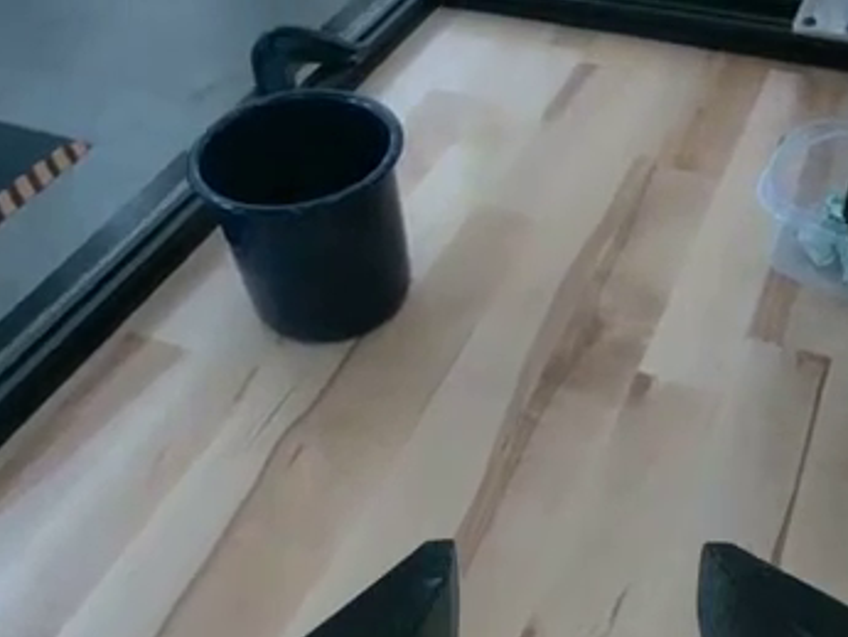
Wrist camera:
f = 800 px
Question: how far ahead of the gripper tips is the black cup at pixel column 296, row 158 along its axis
Answer: 352 millimeters

Question: As viewed from the wrist camera, by how much is the black cup at pixel column 296, row 158 above or below the gripper's line?
Answer: Up by 51 millimeters

Question: does the gripper need to shift right to line up with the black cup at pixel column 296, row 158
Write 1 for yes and 0 for no.
Answer: 0

